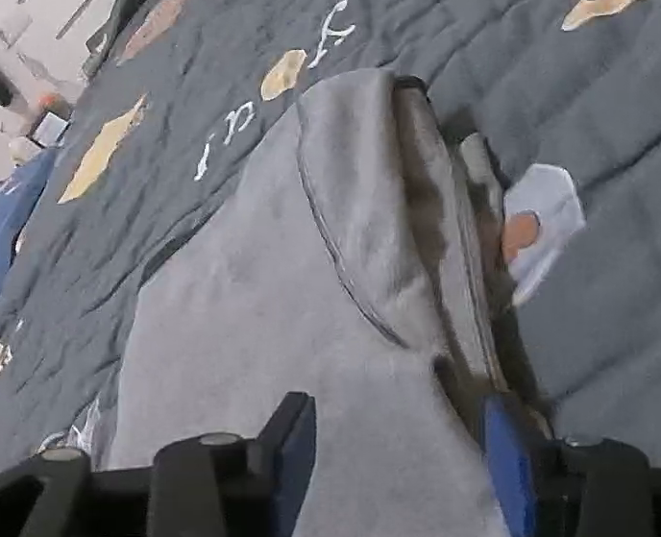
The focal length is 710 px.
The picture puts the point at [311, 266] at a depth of 32.2 cm.
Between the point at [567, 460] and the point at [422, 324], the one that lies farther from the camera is the point at [422, 324].
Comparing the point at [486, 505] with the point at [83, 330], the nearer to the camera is the point at [486, 505].
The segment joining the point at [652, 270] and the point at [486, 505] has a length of 9.7 cm.
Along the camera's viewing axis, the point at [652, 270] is 22.7 cm out.
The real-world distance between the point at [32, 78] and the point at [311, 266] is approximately 213.0 cm.
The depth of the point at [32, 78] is 212.2 cm.
